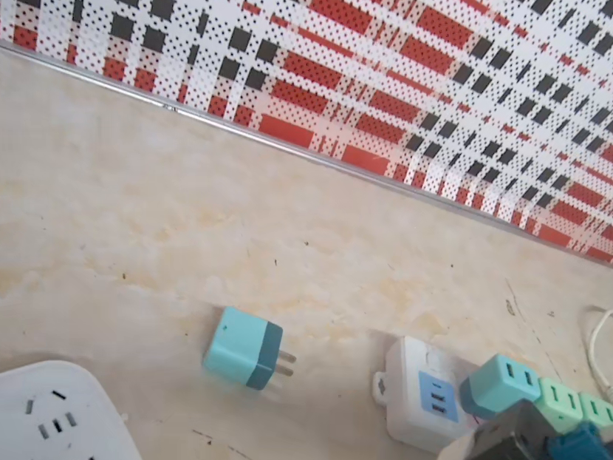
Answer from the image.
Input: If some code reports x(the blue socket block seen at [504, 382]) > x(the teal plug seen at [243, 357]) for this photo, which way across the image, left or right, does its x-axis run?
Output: right
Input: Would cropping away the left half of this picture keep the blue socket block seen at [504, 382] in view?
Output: yes
